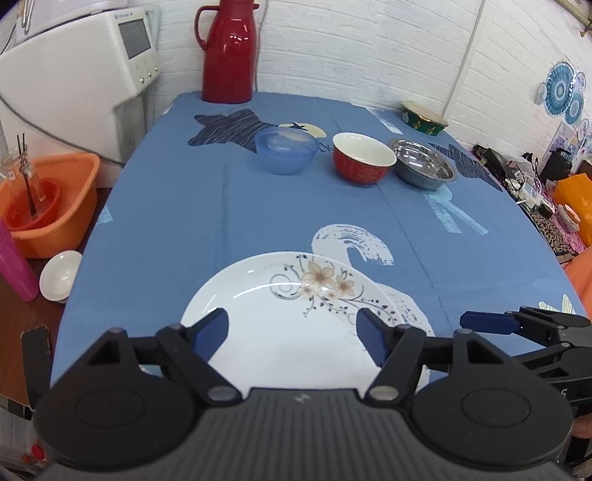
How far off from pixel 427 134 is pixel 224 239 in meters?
0.722

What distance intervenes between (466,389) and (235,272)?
20.9 centimetres

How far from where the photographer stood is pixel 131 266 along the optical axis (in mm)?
258

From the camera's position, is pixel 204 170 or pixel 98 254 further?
pixel 204 170

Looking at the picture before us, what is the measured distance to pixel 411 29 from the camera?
23.96 inches

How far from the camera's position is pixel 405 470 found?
0.116 ft

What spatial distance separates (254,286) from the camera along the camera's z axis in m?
0.246

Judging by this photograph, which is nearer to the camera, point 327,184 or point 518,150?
point 327,184

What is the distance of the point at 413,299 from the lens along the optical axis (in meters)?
0.302

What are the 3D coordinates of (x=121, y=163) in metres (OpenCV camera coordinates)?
(-0.462, -0.208, 0.560)

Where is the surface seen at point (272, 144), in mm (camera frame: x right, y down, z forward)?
(-56, -173, 445)

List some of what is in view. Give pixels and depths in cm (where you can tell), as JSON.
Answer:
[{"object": "steel bowl", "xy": [424, 162], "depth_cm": 50.9}, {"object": "orange basin", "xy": [79, 202], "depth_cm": 39.1}, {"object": "red bowl", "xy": [363, 157]}, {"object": "blue plastic bowl", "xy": [286, 149]}, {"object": "green bowl", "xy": [424, 118], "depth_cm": 70.2}, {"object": "red thermos", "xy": [227, 51], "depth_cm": 52.4}]

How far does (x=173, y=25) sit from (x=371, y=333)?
0.837 m

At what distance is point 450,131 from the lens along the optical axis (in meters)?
0.916

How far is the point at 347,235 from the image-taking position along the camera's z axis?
1.163 ft

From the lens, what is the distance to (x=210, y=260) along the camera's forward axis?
0.940 feet

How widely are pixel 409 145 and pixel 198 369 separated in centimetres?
56.5
